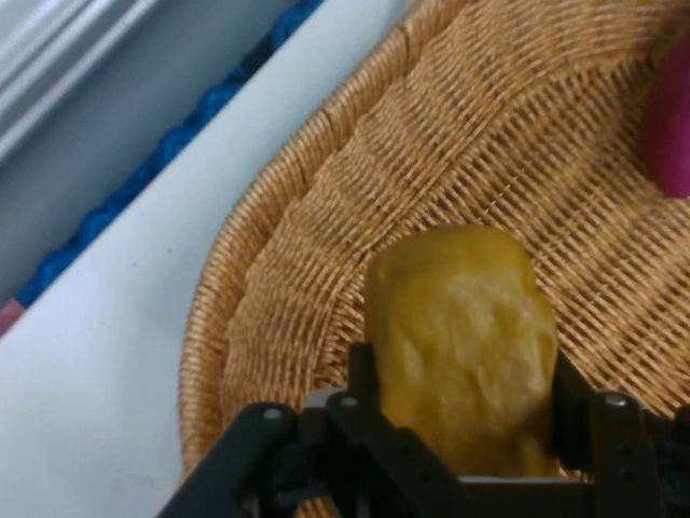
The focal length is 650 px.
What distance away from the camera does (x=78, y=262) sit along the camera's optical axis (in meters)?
0.332

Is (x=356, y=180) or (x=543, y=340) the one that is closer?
(x=543, y=340)

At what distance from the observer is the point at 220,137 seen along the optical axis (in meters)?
0.340

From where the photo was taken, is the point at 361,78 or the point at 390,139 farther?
the point at 390,139

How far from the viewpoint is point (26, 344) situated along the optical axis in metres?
0.322

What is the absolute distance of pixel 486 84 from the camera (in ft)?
1.028

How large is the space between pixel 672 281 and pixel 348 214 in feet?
0.495

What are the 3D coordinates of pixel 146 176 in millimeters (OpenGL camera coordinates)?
(-187, 77, -615)

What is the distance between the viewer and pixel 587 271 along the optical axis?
30.3 centimetres

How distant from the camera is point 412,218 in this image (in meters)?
0.308

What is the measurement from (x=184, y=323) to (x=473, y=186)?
0.155 metres

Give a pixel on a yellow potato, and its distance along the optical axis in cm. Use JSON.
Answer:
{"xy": [464, 345], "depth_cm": 15.1}

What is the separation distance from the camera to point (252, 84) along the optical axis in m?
0.346

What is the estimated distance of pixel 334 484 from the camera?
0.429 ft

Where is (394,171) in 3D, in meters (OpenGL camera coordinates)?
(0.022, 0.040, -0.302)

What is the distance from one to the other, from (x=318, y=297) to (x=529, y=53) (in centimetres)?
15.6

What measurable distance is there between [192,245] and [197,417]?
0.114 metres
